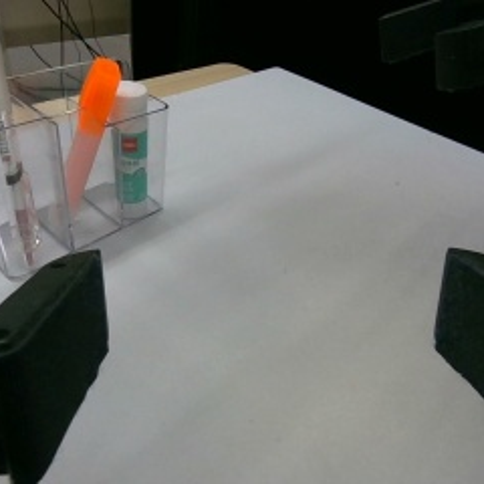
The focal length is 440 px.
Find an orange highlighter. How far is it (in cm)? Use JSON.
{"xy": [97, 99], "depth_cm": 25.9}
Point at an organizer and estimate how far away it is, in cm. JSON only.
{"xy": [29, 230], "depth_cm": 26.1}
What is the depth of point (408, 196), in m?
0.421
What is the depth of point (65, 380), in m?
0.079
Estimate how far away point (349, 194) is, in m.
0.411
